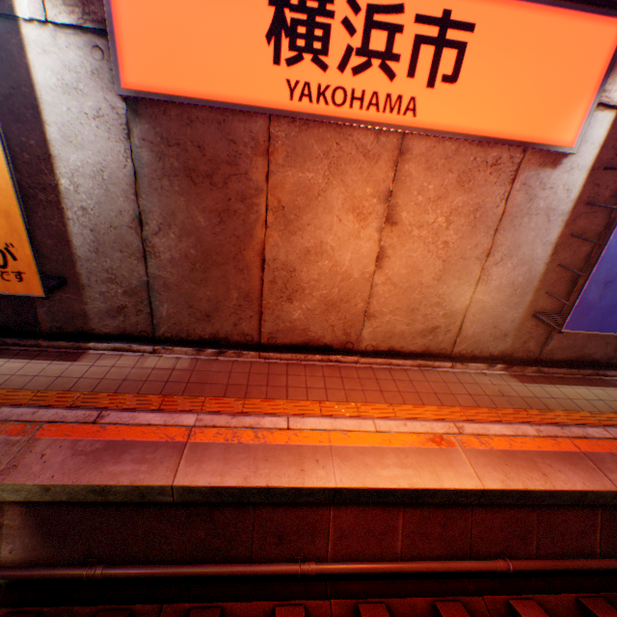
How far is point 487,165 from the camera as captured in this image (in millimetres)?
4957

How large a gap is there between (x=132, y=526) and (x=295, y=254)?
176 inches

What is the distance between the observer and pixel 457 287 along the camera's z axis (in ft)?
19.2

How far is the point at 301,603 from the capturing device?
12.4 feet

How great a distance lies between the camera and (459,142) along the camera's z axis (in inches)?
188

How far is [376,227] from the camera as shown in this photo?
5277 millimetres

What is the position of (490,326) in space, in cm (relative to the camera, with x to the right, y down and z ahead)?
(370, 36, 629)

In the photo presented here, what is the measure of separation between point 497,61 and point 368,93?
1801 mm

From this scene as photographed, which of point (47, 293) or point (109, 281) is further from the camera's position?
point (109, 281)

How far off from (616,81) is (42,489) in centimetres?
940

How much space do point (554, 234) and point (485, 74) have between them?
119 inches

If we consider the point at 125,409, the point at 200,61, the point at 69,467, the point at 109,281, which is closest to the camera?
the point at 69,467

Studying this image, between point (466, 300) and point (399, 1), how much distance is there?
4.68 m

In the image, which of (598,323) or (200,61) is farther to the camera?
(598,323)

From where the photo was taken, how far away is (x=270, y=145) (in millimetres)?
4637

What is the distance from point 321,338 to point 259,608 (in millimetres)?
3988

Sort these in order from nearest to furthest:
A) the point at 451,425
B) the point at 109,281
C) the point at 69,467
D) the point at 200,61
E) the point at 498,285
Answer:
the point at 69,467 → the point at 200,61 → the point at 451,425 → the point at 109,281 → the point at 498,285

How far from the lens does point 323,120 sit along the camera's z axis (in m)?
4.41

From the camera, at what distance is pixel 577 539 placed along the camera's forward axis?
4492mm

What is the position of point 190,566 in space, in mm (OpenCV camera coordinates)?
(-1452, 3171, 3793)

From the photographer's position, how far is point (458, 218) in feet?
17.4

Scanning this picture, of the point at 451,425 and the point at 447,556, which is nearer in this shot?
the point at 447,556

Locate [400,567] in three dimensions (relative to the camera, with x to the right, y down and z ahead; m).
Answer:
(1.20, 3.38, 4.03)
